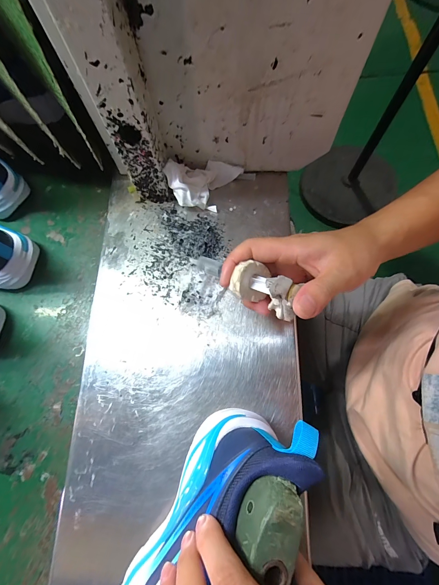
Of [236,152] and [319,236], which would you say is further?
[236,152]

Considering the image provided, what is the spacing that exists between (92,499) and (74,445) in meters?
0.05

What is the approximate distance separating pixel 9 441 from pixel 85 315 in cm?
16.1

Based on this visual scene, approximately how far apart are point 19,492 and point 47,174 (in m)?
0.41

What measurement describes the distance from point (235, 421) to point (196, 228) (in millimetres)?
227

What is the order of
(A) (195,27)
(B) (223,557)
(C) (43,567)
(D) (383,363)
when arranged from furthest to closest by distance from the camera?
(D) (383,363)
(C) (43,567)
(A) (195,27)
(B) (223,557)

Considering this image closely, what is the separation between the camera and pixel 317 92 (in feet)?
0.87

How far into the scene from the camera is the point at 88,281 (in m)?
0.35

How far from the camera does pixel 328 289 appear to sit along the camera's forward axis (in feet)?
0.64

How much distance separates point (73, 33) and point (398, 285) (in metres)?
0.49

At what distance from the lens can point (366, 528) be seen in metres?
0.35

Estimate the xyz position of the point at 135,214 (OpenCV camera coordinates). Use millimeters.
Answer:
(-108, -98, 345)

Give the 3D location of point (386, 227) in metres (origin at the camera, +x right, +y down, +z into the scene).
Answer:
(0.146, -0.055, 0.234)

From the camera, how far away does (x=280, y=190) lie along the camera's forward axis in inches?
13.91

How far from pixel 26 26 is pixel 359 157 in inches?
47.99

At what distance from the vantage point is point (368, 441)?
0.34 m

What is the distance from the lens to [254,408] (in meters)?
0.27

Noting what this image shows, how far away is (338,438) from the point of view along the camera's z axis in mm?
413

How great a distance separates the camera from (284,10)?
0.21 m

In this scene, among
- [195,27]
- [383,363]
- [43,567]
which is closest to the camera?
[195,27]

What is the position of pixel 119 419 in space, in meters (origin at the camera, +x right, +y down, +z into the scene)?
(-0.104, 0.133, 0.265)

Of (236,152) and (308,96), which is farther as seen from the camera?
(236,152)

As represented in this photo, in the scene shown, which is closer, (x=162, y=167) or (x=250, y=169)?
(x=162, y=167)
